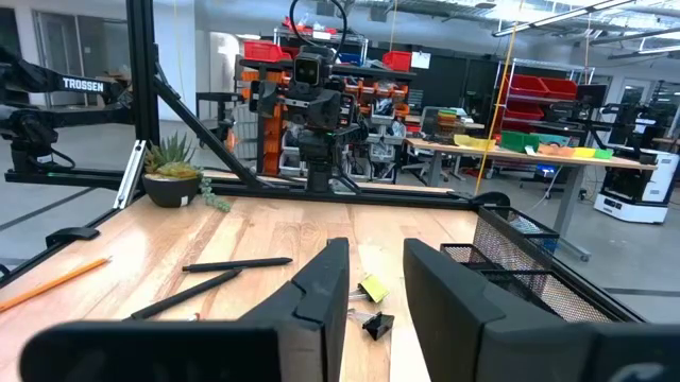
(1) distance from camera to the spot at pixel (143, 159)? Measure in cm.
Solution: 68 cm
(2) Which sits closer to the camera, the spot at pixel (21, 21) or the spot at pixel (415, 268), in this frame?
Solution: The spot at pixel (415, 268)
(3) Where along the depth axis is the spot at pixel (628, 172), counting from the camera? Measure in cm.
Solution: 358 cm
